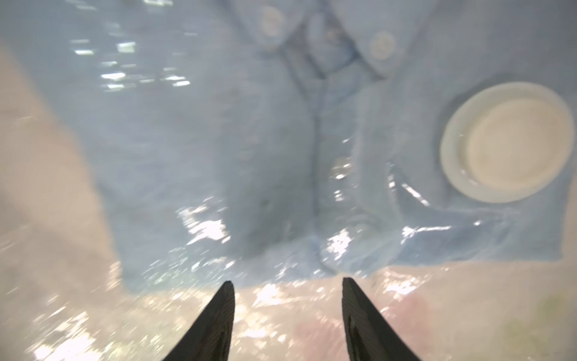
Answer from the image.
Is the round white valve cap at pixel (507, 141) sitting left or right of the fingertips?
Right.
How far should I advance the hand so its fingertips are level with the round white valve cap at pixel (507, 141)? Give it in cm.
Around 5.8 centimeters.
